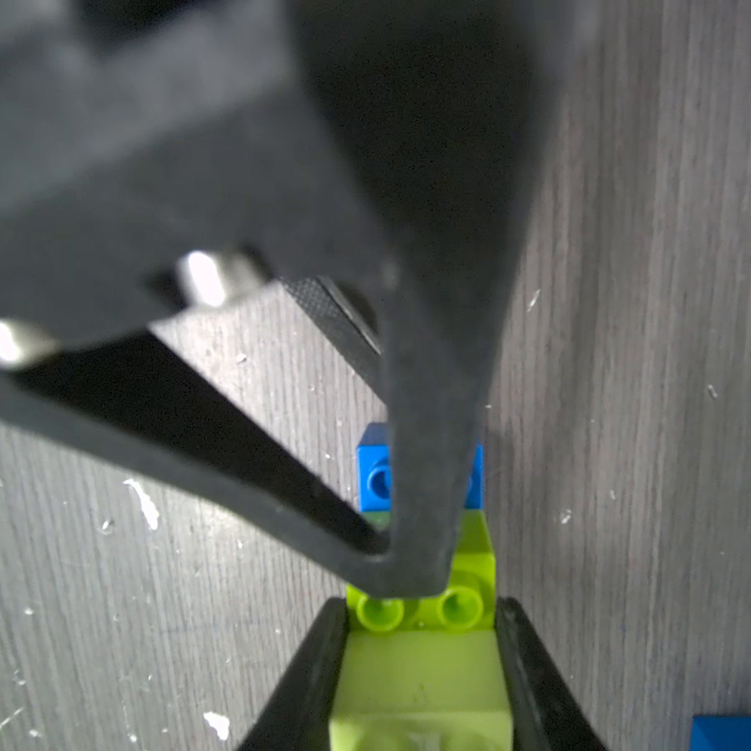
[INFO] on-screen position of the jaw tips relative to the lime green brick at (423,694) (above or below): above
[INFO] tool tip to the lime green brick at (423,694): 2.0 cm
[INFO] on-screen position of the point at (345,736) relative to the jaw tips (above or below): below
